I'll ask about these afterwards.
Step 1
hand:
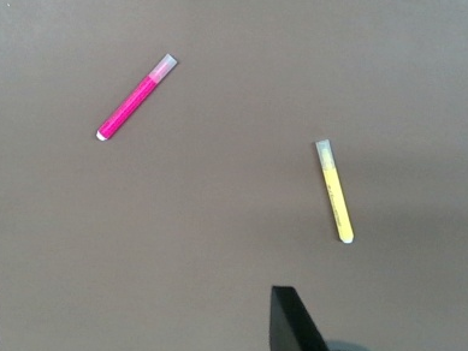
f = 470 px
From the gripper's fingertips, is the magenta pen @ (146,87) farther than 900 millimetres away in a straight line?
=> no
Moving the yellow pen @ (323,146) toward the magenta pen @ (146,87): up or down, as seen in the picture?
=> up
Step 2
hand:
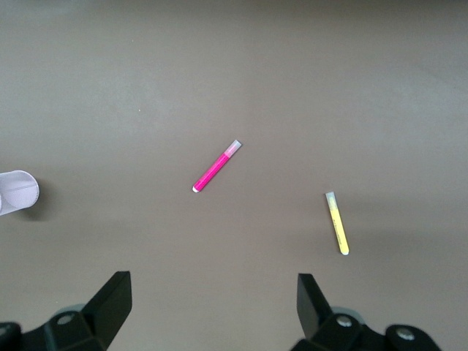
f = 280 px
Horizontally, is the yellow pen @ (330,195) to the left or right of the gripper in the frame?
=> right
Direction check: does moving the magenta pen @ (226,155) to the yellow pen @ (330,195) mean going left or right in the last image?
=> right
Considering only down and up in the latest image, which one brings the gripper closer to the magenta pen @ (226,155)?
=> up
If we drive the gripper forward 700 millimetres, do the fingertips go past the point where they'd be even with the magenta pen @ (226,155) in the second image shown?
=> yes
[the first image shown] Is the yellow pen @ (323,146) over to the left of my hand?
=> no
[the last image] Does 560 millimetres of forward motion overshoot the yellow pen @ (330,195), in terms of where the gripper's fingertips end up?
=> yes
